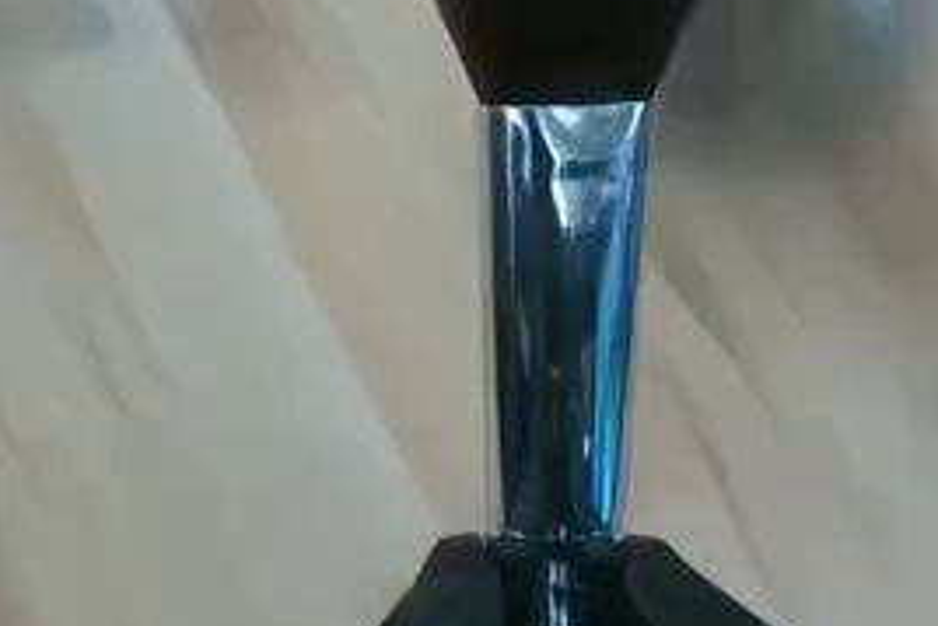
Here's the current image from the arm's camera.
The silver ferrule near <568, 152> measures 0.4 in across.
